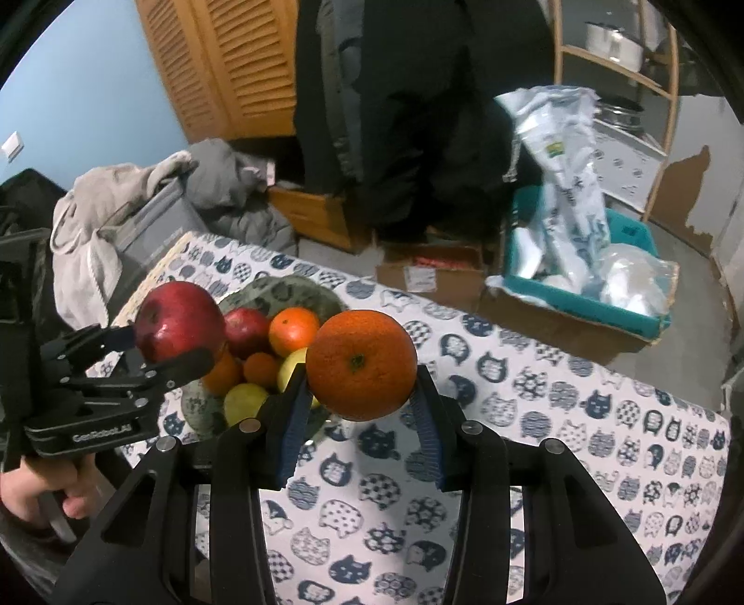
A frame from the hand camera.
If a photographer sorted just the fruit located at (x=360, y=362) and the orange located at (x=293, y=328) into near and far layers, would the orange located at (x=293, y=328) go in the foreground or the background?
Answer: The background.
In the OpenGL convention, where the camera looks down the negative z axis, which object has a z value nearer to zero, the fruit located at (x=360, y=362) or the orange located at (x=293, y=328)?
Answer: The fruit.
